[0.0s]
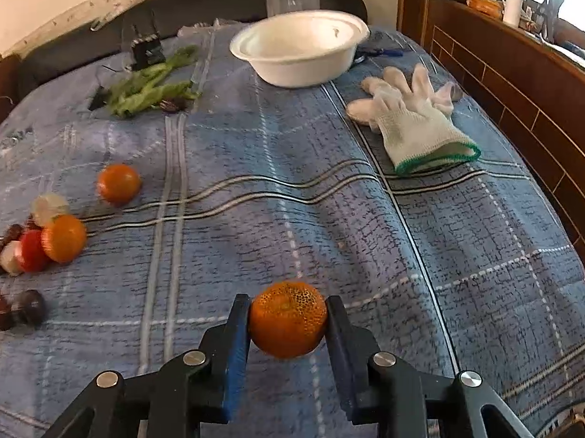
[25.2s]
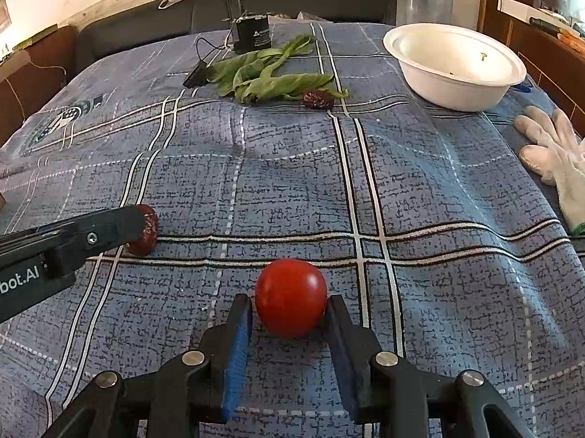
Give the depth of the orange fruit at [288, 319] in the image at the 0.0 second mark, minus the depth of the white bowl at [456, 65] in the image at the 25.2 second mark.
-15.0 centimeters
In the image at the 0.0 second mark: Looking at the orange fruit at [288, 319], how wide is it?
2.9 centimeters
